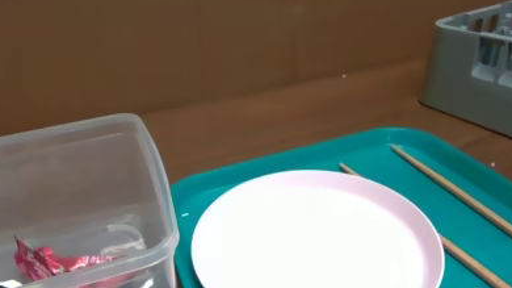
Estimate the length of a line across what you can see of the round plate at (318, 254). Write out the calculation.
True size ≈ 18.2 cm
Edge pixels: (192, 258), (444, 258)
Apparent size = 444 − 192 = 252 px
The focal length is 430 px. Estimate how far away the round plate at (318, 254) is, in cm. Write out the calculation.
Depth = focal length × true size ÷ apparent size = 430 × 18.2 ÷ 252 = 31.1 cm
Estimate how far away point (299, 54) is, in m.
0.65
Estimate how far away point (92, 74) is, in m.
0.57
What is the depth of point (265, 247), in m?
0.35
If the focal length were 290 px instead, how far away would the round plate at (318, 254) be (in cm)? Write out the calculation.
Depth = focal length × true size ÷ apparent size = 290 × 18.2 ÷ 252 = 20.9 cm
